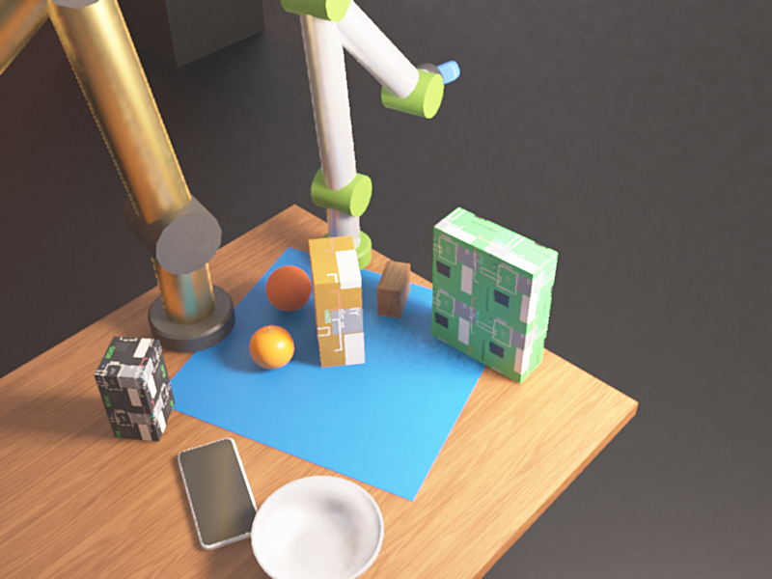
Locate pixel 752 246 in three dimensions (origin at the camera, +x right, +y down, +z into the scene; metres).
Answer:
(1.032, -0.121, 2.510)

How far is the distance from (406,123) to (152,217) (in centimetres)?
193.6

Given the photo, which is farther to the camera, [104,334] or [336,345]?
[104,334]

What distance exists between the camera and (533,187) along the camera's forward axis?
2.744m

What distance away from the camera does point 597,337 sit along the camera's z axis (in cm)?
224.6

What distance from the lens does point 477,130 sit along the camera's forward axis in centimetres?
300.0

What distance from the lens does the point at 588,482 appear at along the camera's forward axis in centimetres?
191.2

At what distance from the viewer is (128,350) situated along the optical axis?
46.30 inches

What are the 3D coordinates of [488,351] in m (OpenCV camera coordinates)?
(0.150, 0.091, 1.298)

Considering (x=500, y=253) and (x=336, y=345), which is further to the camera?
(x=336, y=345)

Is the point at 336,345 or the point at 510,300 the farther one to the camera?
the point at 336,345

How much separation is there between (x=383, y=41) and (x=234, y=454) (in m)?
0.610

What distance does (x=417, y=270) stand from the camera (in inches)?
96.61

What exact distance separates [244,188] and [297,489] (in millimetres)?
1773

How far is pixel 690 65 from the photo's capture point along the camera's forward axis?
130.98 inches

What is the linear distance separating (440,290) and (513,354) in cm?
14.0

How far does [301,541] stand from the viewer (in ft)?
3.596
